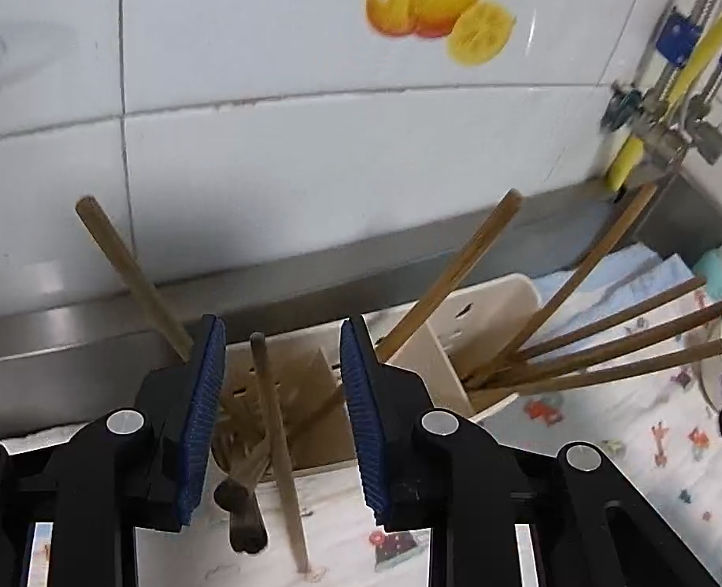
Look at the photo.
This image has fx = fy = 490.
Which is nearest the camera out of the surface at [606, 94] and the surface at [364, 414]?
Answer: the surface at [364, 414]
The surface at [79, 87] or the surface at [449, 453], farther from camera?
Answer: the surface at [79, 87]
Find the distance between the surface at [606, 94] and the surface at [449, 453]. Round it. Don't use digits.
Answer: thirty-six centimetres
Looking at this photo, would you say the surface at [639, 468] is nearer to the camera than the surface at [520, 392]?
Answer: no
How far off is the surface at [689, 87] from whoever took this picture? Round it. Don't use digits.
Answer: thirty-six centimetres
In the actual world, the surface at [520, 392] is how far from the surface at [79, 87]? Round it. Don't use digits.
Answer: twenty-seven centimetres
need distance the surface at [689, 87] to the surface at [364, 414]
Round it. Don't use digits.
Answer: forty-seven centimetres
